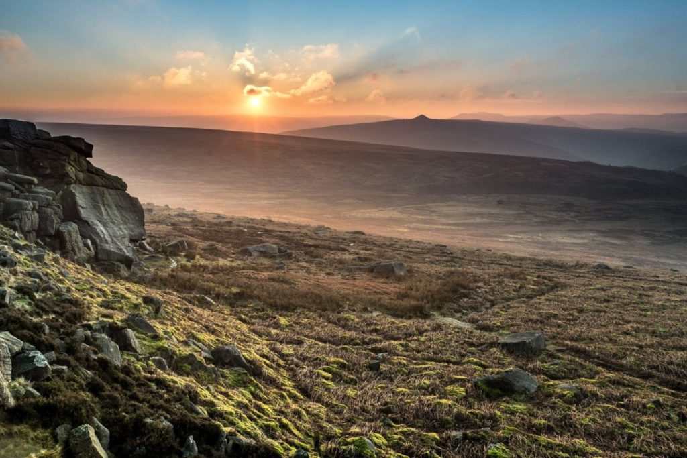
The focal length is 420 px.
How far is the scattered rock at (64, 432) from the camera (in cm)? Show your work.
Endpoints: (63, 423), (63, 444)
Physical size ~ 29.1 cm
Size in pixels = 444 - 423 = 21 px
Depth = focal length * physical size / size in pixels = 420 * 29.1 / 21 = 582.0 cm
